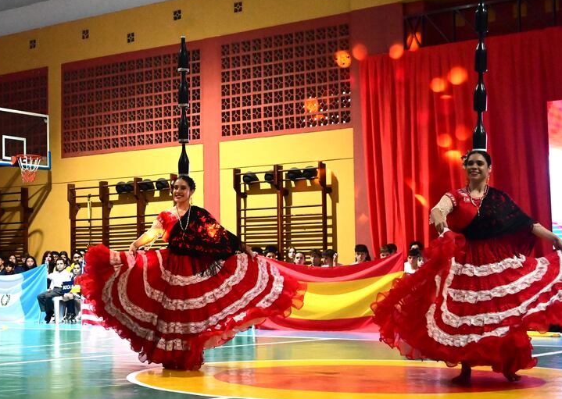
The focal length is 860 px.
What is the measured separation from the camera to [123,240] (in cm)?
1512

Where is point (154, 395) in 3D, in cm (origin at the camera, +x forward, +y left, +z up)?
(453, 67, -104)

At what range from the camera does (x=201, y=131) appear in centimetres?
1433

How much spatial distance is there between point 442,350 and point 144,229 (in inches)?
418

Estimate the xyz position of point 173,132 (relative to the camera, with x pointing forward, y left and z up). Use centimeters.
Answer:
(1468, 184, 115)

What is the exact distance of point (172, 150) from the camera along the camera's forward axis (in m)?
14.6

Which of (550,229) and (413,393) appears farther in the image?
(550,229)

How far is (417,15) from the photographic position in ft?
39.4

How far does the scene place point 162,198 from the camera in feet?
48.3

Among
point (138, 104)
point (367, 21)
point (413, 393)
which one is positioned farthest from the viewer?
point (138, 104)

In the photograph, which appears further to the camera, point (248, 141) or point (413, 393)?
point (248, 141)

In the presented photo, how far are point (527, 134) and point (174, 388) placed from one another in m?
7.29

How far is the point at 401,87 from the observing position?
11.8 metres

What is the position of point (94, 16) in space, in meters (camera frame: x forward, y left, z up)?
(15.92, 3.47, 3.42)

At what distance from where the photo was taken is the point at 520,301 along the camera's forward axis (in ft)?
15.6

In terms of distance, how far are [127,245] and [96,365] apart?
8.94 metres

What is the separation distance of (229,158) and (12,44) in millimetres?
5908

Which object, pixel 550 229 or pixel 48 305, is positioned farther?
pixel 48 305

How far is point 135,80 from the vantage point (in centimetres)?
1521

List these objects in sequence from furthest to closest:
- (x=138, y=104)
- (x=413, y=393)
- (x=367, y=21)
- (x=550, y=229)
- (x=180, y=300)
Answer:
(x=138, y=104) > (x=367, y=21) > (x=550, y=229) > (x=180, y=300) > (x=413, y=393)

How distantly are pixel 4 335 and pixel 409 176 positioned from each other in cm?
562

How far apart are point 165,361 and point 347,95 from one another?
25.5 ft

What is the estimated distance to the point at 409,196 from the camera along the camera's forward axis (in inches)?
458
